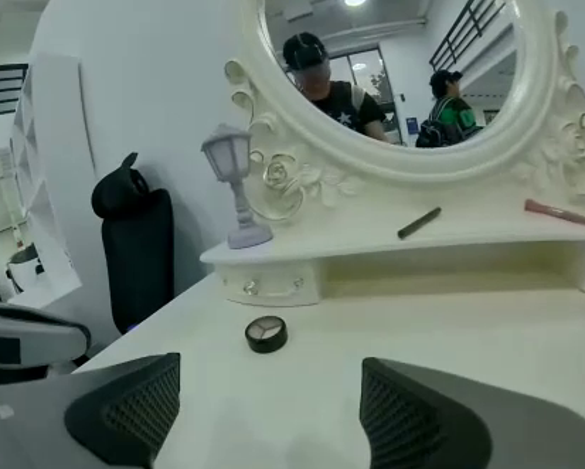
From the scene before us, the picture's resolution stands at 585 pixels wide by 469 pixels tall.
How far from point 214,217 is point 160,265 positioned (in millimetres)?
197

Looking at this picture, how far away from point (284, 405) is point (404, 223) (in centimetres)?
27.2

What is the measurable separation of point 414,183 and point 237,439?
37.0cm

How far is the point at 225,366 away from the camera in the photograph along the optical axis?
20.1 centimetres

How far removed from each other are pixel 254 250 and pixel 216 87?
41.8 centimetres

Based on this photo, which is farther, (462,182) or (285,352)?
(462,182)

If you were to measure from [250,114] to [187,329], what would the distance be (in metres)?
0.375

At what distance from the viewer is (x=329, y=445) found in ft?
0.362

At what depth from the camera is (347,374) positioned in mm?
170

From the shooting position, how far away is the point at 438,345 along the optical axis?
6.91 inches

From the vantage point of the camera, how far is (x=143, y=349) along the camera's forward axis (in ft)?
0.785

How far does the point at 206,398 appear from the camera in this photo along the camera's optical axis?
0.526 ft

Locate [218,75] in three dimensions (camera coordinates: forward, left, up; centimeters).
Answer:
(42.4, 16.1, 37.3)

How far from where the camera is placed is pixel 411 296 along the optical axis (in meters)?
0.262

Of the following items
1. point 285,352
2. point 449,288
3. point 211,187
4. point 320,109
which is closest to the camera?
point 285,352

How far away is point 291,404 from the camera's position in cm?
14.9

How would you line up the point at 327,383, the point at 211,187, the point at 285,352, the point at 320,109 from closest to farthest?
the point at 327,383, the point at 285,352, the point at 320,109, the point at 211,187

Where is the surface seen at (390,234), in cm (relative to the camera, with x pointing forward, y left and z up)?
(24.7, -11.7, 0.1)

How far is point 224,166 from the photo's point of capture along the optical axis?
0.291 m

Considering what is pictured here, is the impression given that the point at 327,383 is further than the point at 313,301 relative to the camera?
No

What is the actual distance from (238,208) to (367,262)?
230 millimetres

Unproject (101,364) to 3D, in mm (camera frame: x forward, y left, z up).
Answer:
(206, 277, -187)

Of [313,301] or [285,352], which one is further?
[313,301]
